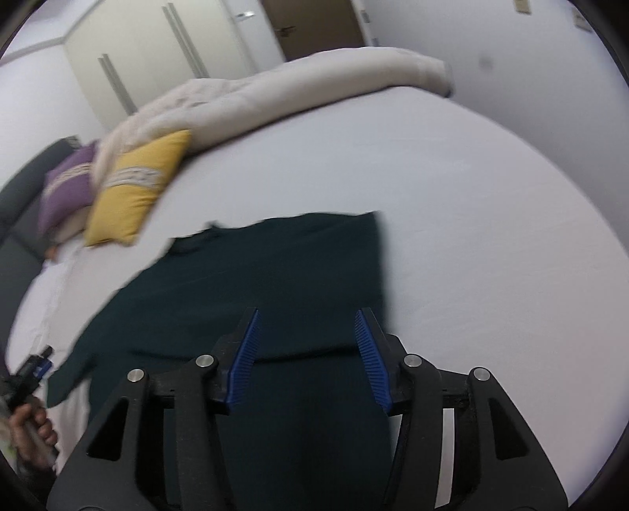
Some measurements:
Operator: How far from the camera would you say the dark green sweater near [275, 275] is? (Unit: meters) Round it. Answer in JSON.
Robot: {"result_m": 0.22}
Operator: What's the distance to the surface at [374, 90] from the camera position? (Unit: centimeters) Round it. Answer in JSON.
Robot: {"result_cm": 49}
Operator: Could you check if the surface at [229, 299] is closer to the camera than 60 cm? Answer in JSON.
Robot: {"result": true}
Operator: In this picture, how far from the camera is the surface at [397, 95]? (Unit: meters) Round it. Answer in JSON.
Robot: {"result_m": 0.42}
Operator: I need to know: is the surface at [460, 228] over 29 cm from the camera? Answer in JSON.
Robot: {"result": false}
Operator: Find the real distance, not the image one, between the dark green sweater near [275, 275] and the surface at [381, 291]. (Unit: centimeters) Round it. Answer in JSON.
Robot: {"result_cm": 10}
